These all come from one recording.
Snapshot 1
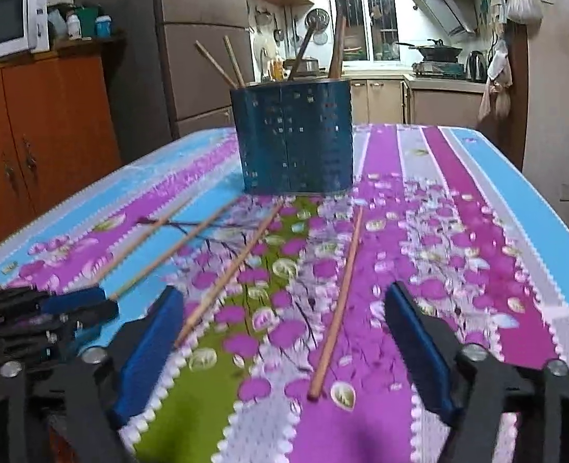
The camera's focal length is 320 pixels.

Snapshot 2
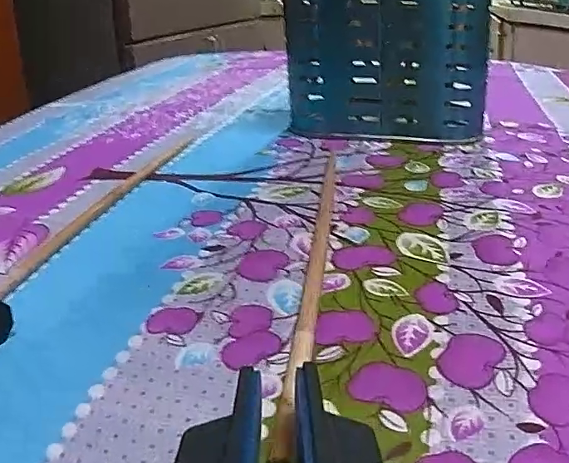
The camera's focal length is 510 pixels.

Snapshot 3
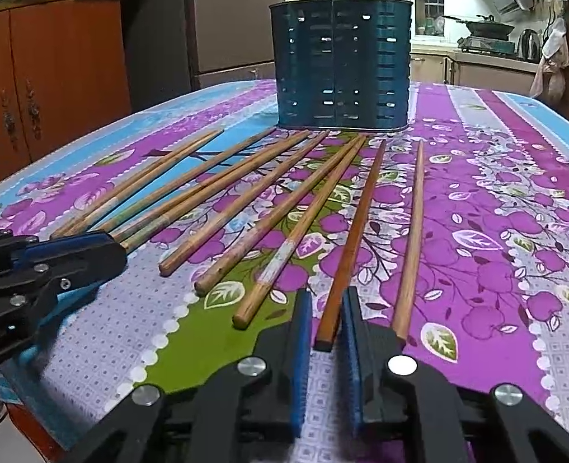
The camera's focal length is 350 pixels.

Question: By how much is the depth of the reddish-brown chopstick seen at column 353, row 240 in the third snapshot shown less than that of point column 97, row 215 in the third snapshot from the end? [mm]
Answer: 251

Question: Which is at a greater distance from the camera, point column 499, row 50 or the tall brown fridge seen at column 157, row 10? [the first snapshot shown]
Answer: point column 499, row 50

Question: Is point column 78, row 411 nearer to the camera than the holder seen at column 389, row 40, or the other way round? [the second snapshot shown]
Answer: point column 78, row 411

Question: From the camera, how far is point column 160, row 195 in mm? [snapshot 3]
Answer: 242

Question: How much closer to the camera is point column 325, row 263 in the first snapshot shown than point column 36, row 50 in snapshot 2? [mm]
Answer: 782

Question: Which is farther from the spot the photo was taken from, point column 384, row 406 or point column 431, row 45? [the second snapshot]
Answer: point column 431, row 45

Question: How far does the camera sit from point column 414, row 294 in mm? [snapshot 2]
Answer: 188

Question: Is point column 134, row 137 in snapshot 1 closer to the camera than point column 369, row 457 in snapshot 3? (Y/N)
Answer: N.

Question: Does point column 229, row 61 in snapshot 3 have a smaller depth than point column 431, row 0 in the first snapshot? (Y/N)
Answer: Y.

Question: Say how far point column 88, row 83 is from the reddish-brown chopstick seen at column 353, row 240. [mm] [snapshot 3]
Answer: 1026

